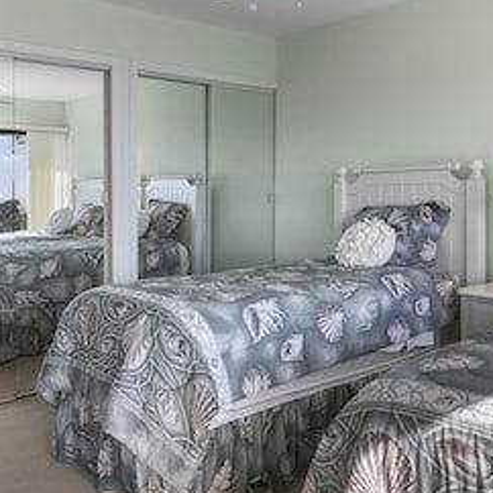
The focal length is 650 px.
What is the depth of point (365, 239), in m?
3.562
